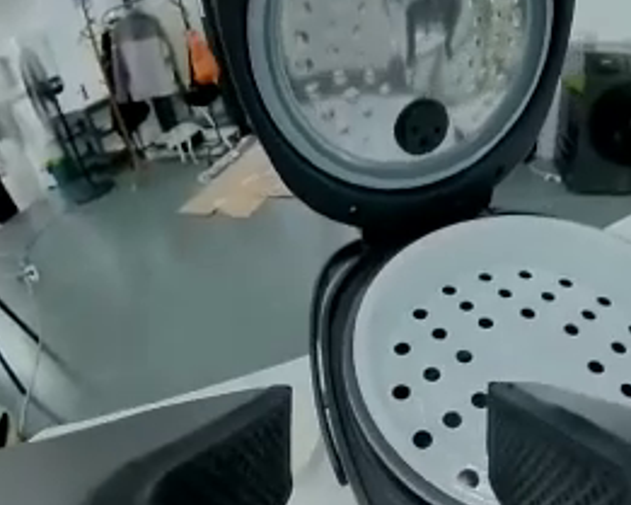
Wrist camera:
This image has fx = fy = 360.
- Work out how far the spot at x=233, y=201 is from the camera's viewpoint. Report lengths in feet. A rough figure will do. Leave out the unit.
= 8
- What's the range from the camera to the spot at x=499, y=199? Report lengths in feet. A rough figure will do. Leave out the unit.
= 6
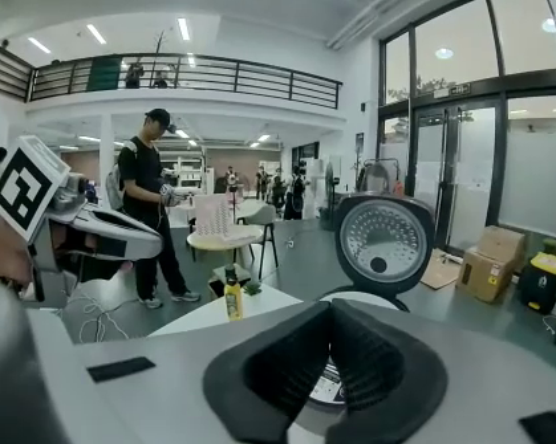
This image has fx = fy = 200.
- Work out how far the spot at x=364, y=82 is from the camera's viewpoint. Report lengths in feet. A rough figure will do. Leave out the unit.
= 12
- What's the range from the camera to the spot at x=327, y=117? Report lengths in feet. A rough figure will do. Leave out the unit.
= 14
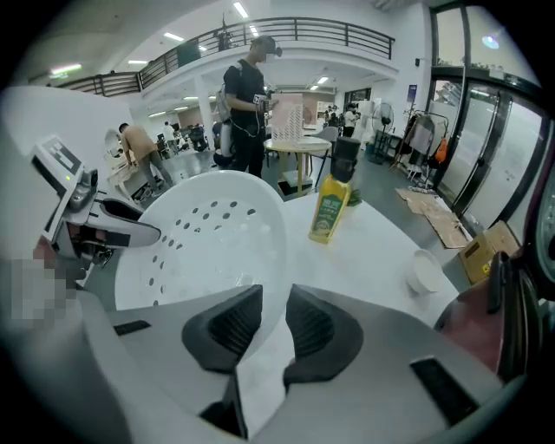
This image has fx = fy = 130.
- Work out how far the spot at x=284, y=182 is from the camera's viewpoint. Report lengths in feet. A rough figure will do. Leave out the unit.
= 4
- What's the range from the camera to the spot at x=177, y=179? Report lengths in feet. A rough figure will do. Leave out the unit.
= 7
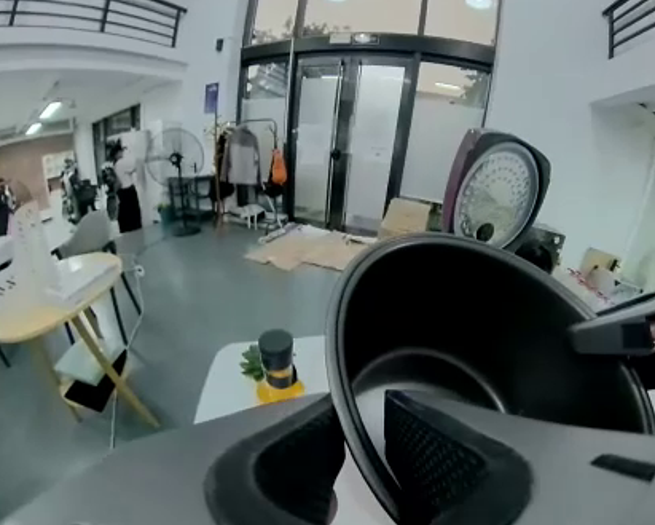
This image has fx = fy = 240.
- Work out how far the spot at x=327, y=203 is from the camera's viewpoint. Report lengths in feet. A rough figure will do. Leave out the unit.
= 11
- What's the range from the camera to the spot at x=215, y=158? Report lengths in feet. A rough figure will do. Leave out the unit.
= 10
